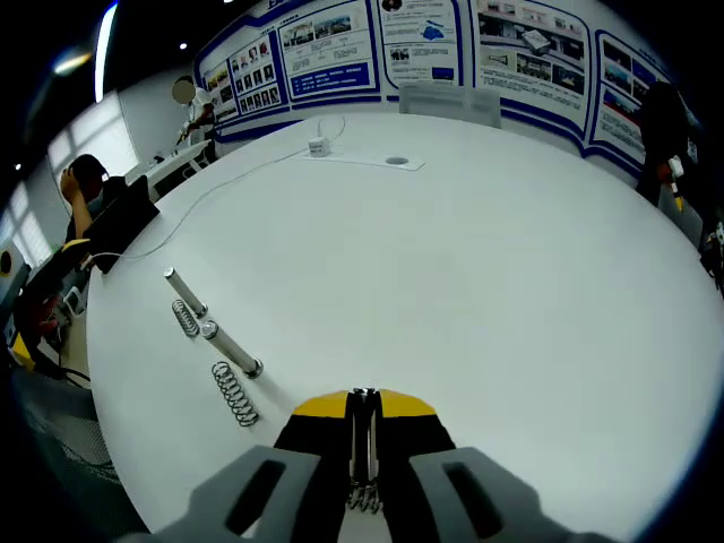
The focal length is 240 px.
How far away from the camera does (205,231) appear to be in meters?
0.301

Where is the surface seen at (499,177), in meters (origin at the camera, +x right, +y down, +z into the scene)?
(0.226, -0.176, 0.332)

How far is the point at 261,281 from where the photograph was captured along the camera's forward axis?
21.5 cm

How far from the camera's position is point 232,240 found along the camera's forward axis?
27.0cm

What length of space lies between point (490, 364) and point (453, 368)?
2.8cm

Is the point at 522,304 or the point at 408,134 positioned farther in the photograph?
the point at 408,134

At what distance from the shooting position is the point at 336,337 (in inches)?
6.62

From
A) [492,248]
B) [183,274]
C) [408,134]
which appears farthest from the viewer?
[408,134]

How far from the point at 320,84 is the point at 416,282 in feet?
8.727

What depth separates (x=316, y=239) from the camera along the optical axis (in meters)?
0.249

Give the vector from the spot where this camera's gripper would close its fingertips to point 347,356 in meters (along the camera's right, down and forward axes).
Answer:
(-0.016, -0.009, 0.032)

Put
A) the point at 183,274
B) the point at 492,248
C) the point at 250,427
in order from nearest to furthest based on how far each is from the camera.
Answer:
the point at 250,427, the point at 492,248, the point at 183,274

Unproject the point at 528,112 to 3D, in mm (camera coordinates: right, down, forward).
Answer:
(1226, -1265, 1136)

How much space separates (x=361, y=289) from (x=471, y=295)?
9.1cm

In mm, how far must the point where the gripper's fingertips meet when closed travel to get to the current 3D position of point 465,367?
65

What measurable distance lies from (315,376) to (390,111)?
2.307 metres

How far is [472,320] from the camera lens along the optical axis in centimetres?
16.5

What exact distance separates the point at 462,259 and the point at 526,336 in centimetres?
9.2

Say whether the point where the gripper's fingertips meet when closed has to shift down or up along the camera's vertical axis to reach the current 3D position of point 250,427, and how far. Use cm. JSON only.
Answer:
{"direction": "down", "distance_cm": 3.6}

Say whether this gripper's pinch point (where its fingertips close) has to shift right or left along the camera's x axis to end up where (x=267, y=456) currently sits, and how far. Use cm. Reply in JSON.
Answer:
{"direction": "left", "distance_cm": 3.1}

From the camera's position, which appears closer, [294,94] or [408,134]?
[408,134]

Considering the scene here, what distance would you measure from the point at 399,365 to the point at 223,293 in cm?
18.1

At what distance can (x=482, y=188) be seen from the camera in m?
0.303

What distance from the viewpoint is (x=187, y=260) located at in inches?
10.15

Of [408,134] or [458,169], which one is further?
[408,134]

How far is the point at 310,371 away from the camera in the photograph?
0.497 ft

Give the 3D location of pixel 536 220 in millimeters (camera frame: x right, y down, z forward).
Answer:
(222, -79, 245)
